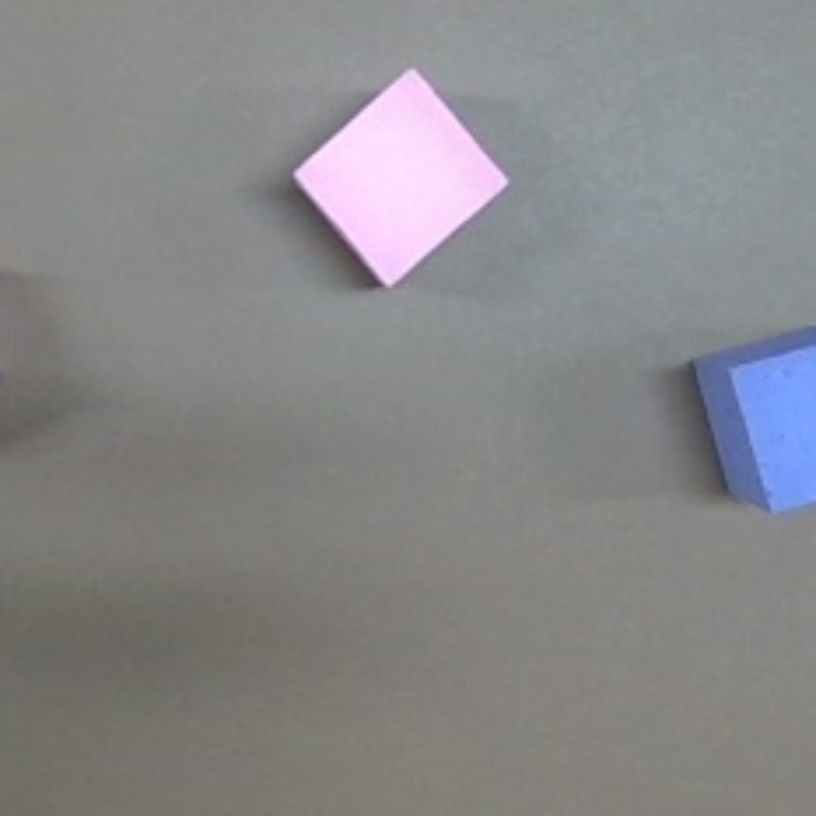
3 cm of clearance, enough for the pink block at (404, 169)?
no

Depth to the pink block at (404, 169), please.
Somewhere near 52.5 cm.

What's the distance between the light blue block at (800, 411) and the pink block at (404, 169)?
roughly 18.2 cm

